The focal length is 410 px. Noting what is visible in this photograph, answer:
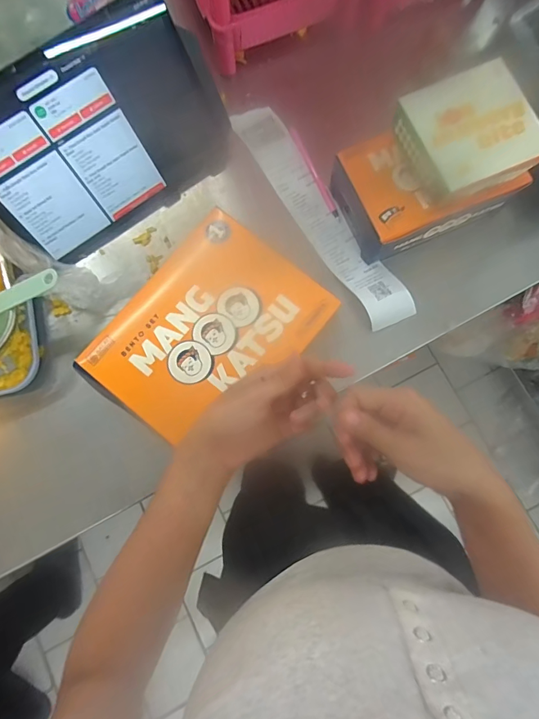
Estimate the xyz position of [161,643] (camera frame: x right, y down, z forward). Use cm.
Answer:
(-8.4, 22.0, 31.4)

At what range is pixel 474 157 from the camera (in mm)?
378

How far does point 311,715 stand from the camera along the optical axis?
0.18 meters

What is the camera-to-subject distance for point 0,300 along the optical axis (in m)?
0.39

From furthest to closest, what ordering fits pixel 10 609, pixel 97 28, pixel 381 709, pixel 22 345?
1. pixel 10 609
2. pixel 22 345
3. pixel 97 28
4. pixel 381 709

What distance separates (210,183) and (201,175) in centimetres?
1.3

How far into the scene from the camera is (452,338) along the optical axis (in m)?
0.81

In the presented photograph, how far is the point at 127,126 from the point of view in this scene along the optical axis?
16.70 inches

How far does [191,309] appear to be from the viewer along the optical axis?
0.41 m

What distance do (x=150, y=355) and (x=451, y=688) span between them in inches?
13.16

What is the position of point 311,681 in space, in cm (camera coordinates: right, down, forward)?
(2.0, 15.1, 19.1)

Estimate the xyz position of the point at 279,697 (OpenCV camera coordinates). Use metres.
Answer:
(0.005, 0.154, 0.185)

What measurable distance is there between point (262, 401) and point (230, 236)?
0.20 m

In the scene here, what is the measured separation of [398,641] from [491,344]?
691 mm

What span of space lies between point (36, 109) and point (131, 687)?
1.617 ft

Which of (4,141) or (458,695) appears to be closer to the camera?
(458,695)

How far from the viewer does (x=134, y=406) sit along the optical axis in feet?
1.30

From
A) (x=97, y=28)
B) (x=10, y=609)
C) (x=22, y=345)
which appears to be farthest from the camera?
(x=10, y=609)

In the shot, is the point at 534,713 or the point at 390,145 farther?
the point at 390,145

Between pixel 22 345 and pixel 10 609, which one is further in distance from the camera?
pixel 10 609

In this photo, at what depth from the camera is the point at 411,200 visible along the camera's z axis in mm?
423

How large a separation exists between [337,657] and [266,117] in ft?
1.75

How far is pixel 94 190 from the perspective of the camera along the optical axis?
439 mm
